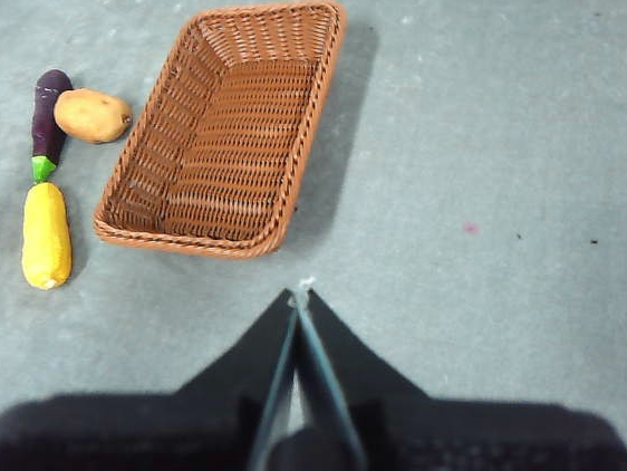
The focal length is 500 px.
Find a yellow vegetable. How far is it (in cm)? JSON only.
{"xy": [46, 236], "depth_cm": 50.2}
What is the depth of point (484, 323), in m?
0.38
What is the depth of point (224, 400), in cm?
5.8
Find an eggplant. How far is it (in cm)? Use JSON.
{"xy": [48, 136], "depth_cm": 58.3}
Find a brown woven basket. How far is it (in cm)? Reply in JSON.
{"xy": [204, 181], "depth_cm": 50.5}
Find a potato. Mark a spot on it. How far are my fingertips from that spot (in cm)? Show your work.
Where the fingertips would meet: at (304, 298), depth ~ 13.4 cm
Potato: at (93, 116), depth ~ 55.9 cm
Ahead = object depth - fingertip depth = 55.9 - 13.4 = 42.5 cm
Right of the fingertips ~ -23.4 cm
Down from the fingertips ~ -12.0 cm
Total distance = sqrt(ahead**2 + right**2 + down**2) = sqrt(42.5**2 + (-23.4)**2 + (-12.0)**2) = 50.0 cm
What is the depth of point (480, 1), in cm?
53.0
